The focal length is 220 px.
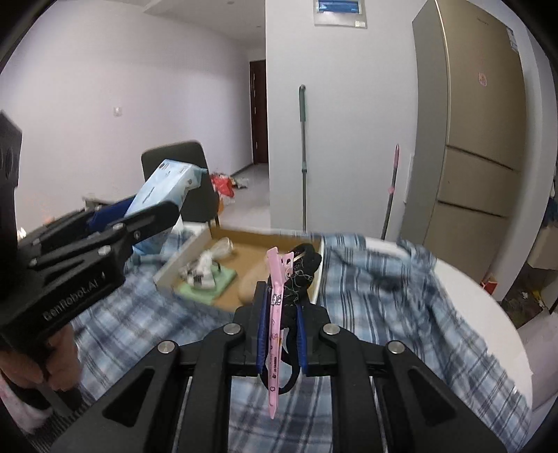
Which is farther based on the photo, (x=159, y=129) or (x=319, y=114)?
(x=159, y=129)

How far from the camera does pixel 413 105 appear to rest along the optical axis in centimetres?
92.1

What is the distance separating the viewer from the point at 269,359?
0.294ft

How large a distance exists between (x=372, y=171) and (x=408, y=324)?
118.3 centimetres

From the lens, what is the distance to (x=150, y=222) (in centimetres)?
11.4

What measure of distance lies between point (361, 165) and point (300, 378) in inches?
49.98

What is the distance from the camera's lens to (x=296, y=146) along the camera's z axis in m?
1.283

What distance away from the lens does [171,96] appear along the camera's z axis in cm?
175.8

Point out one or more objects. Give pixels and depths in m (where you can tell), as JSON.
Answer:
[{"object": "black hair tie", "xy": [303, 268]}, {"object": "white table", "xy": [469, 299]}, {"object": "blue checked cloth", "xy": [383, 296], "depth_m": 0.311}, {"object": "pink hair clip", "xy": [275, 313], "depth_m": 0.095}, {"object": "shallow cardboard box", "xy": [195, 244], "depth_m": 0.393}]

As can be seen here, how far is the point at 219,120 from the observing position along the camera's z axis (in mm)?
2750

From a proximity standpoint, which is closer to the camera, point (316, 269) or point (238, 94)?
point (316, 269)

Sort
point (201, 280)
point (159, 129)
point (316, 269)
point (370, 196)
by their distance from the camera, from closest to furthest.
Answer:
point (316, 269) < point (201, 280) < point (370, 196) < point (159, 129)

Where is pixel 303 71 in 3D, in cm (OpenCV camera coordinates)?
(15.7, -97.8, 102.3)

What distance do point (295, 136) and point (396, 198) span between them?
770 mm

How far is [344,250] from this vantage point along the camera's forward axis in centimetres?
38.5

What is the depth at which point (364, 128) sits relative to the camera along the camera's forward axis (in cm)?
109.9

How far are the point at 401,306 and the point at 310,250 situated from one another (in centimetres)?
25.2

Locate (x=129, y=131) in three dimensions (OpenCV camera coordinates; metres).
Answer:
(-1.319, -0.906, 1.412)
